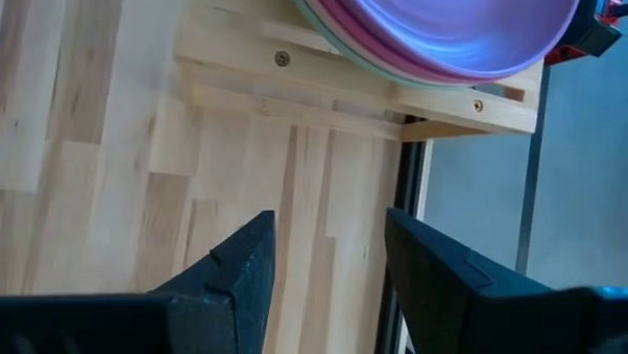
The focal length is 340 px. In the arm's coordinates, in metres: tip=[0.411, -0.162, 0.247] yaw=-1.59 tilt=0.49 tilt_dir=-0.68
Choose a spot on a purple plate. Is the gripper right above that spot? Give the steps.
Purple plate: pixel (476, 26)
Where the gripper would land: (234, 189)
Offset right in the image ~ 0.100 m
Offset up in the image ~ 0.095 m
Image right, in the arm's axes = (cos(yaw), sin(yaw)) = (cos(-1.59), sin(-1.59)) = (-0.019, -1.000)
Image up, in the arm's axes = (-sin(yaw), cos(yaw)) = (1.000, -0.019)
Move = offset right * image right + offset up * image up = 0.100 * (-0.019, -1.000) + 0.095 * (1.000, -0.019) = (0.093, -0.102) m
New position = tip + move = (0.411, -0.162) + (0.093, -0.102) = (0.504, -0.264) m
Length of the move = sqrt(0.093**2 + (-0.102)**2) = 0.138 m
Lined up (within 0.02 m)? 0.138 >= 0.02, so no
